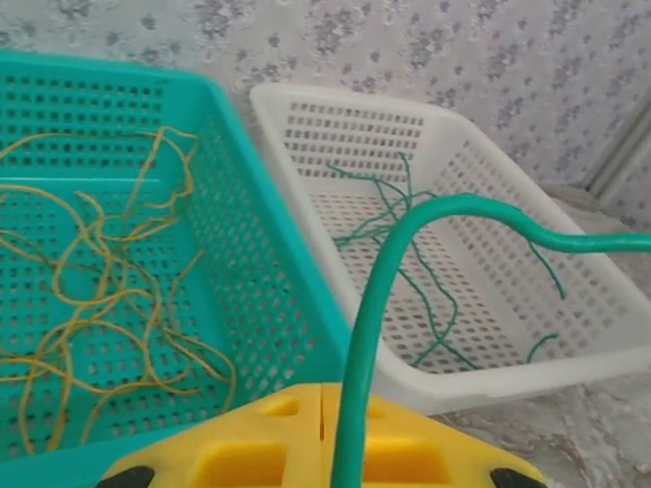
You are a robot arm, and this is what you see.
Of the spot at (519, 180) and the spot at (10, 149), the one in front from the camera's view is the spot at (10, 149).
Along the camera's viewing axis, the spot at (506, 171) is 53 cm out.
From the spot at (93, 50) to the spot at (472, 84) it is 42 cm.
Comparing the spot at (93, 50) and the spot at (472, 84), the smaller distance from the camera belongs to the spot at (93, 50).
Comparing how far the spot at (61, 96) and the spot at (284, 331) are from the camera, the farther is the spot at (61, 96).
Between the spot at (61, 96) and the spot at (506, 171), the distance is 42 cm.
